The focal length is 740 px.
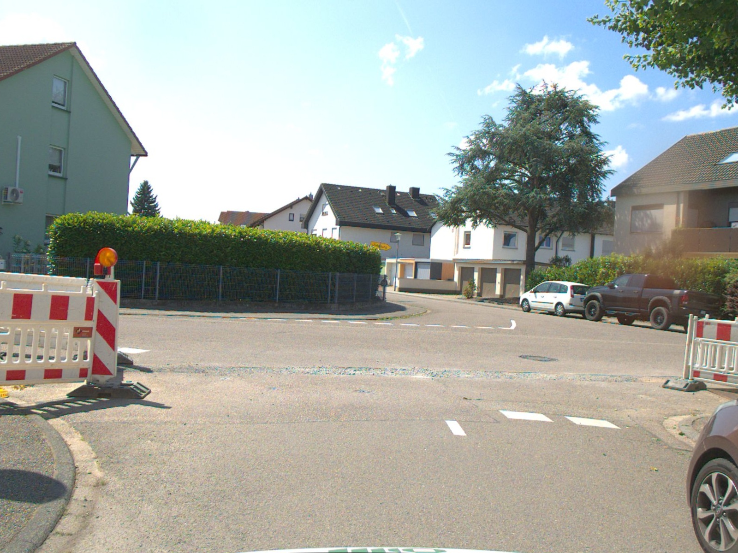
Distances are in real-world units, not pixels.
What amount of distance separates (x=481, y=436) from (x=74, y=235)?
17.2 meters

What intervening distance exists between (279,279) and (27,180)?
12.1m

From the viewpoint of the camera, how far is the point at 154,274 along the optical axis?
71.6ft

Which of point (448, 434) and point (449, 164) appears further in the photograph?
point (449, 164)

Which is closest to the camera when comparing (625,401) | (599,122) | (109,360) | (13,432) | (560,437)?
(13,432)

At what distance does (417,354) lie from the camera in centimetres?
1329

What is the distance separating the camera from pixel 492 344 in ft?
51.4

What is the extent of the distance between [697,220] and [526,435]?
37.8 metres

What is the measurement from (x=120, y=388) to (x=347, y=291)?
66.0 feet

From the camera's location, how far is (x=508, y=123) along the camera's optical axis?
4879 centimetres

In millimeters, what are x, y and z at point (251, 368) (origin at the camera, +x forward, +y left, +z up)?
(10440, 1655, -1241)

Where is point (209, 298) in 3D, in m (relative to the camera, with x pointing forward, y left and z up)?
(23.17, 4.98, -0.65)

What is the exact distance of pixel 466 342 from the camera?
613 inches

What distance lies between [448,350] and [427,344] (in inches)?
24.4

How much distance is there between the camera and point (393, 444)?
644 centimetres

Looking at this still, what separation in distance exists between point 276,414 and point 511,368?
5680mm

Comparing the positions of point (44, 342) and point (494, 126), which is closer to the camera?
point (44, 342)

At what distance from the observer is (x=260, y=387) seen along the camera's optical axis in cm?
905

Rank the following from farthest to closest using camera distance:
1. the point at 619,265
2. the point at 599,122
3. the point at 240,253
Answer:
the point at 599,122 > the point at 619,265 > the point at 240,253

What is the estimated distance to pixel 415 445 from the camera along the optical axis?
6546 mm

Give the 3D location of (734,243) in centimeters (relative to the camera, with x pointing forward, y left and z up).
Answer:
(3673, -1777, 153)

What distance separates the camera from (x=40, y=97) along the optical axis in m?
29.6

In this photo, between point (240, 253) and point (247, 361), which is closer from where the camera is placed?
point (247, 361)
